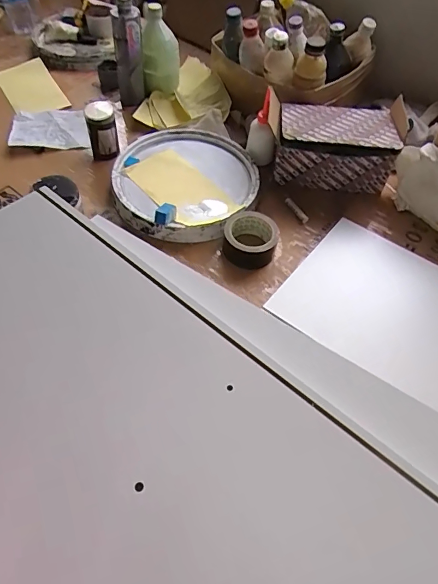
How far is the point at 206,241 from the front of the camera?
2.572 feet

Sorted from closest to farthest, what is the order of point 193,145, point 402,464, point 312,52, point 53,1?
point 402,464 → point 312,52 → point 193,145 → point 53,1

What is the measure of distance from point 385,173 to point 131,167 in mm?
490

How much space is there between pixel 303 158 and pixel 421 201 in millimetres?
238

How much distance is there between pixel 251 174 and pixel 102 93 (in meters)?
0.419

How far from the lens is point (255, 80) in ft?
2.814

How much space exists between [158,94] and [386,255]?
0.587 metres

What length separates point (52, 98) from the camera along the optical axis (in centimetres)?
92.6

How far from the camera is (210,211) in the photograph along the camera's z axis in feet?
2.568

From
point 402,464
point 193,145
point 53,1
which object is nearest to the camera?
point 402,464

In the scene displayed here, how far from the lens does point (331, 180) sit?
0.834 m

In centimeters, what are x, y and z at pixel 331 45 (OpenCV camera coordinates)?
(21.7, -47.4, 80.3)

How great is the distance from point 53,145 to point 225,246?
0.420 metres

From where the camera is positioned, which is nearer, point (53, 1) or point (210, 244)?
point (210, 244)

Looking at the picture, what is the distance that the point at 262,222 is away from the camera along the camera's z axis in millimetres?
766

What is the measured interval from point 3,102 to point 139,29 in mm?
382

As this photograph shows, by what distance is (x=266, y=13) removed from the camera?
0.830 metres

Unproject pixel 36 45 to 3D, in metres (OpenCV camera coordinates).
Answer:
(-0.401, -0.544, 0.925)

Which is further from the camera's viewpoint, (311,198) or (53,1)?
(53,1)

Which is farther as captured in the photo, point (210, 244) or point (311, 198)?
point (311, 198)

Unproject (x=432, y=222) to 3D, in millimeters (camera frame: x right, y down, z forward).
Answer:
(407, -134, 806)

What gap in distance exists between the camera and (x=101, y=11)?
942 mm

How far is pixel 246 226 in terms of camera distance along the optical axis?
774 mm
